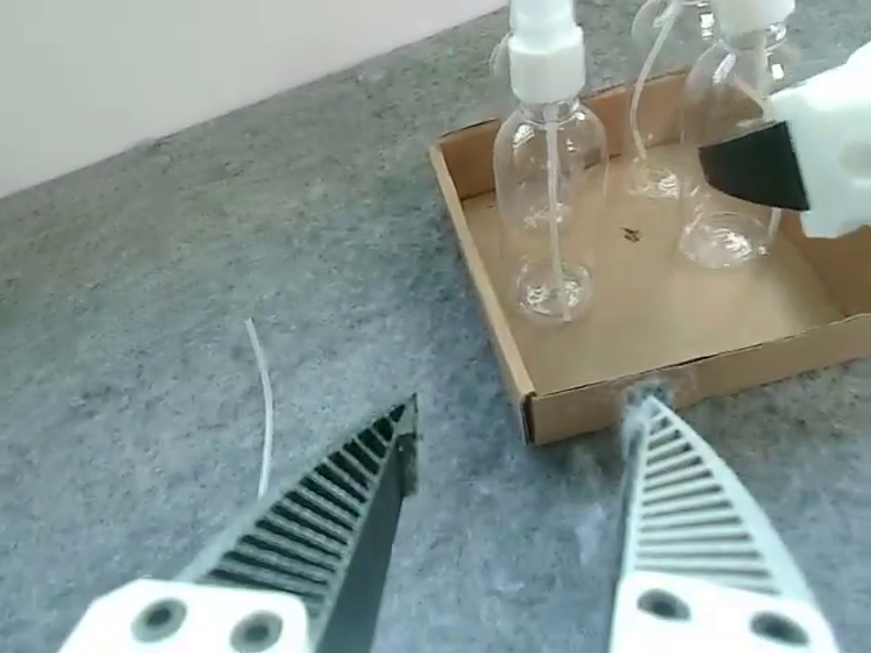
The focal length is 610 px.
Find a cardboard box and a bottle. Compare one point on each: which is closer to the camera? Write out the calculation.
Cardboard box: at (717, 332), depth ≈ 25.8 cm
Bottle: at (549, 148), depth ≈ 21.1 cm
Depths: 21.1 < 25.8
Closer to the camera: bottle
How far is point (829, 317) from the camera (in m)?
0.25
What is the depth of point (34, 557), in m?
0.25
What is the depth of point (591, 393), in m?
0.22
